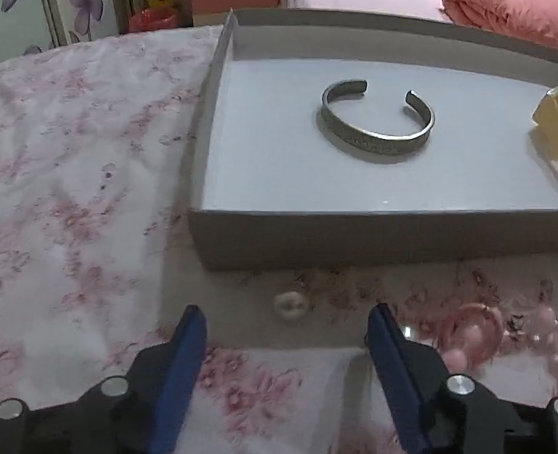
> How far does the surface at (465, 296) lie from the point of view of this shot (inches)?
5.5 inches
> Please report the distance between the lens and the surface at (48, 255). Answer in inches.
6.0 inches
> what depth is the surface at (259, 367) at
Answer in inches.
4.9 inches
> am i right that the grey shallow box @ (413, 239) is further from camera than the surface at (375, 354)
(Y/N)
Y
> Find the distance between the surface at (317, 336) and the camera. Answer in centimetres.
13.2 centimetres
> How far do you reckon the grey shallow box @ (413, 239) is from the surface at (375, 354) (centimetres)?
4.9 centimetres
